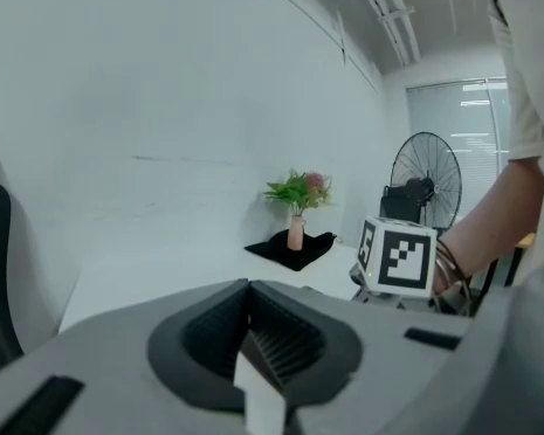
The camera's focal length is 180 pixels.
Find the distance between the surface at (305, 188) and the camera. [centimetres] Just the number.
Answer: 64.7
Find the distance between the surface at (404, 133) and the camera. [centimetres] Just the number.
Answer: 190.9
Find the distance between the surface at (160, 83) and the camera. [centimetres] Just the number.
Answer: 36.3
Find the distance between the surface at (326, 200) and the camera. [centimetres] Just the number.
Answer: 72.2
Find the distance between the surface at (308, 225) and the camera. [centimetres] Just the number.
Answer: 94.8
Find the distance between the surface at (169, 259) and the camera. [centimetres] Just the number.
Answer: 49.2
